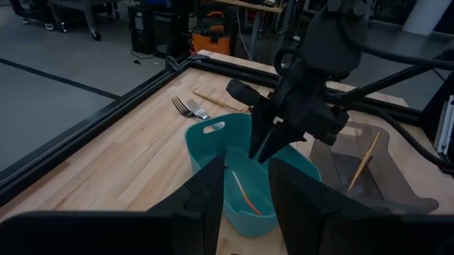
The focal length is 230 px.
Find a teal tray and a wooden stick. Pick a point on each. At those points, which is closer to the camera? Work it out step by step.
Teal tray: pixel (225, 141), depth ~ 46.4 cm
Wooden stick: pixel (367, 154), depth ~ 41.9 cm
Comparison: 41.9 < 46.4
Closer: wooden stick
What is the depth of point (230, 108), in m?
0.605
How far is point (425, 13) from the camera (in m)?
4.216
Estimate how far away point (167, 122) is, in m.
0.527
